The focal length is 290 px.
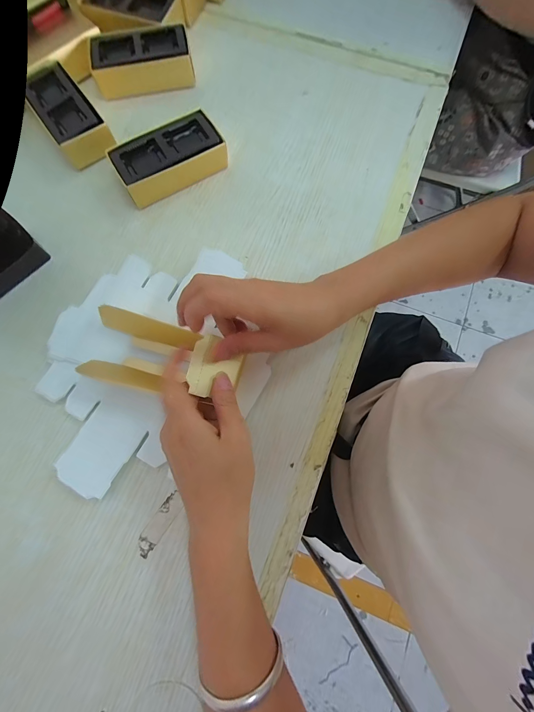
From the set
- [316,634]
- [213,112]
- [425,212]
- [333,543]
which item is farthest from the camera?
[425,212]

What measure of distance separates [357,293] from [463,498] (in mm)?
160

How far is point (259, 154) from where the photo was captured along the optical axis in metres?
0.336

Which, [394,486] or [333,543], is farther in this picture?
[333,543]

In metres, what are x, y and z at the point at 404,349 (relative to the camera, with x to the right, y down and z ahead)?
(0.214, -0.011, 0.446)

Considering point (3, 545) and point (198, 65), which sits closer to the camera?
point (3, 545)

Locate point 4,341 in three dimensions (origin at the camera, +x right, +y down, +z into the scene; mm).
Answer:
(-267, -14, 291)

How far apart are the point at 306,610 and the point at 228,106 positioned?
1206 mm

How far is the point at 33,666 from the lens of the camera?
226 mm

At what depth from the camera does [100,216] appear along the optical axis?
320 mm

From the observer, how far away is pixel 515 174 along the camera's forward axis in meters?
0.668

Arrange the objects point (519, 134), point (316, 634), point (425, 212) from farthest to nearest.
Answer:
point (425, 212), point (316, 634), point (519, 134)

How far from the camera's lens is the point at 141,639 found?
231mm

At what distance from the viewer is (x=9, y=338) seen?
0.292 metres

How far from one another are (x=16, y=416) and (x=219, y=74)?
1.510 feet

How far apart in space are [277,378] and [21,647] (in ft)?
0.973

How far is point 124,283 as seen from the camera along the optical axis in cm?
28.6

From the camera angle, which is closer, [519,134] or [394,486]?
[394,486]

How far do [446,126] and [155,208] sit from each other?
2.206ft

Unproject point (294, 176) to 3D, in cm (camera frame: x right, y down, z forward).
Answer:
(3.2, -20.8, 33.1)

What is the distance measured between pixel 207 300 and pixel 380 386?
0.300m

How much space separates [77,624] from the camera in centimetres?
23.1

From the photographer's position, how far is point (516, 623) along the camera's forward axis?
0.441ft
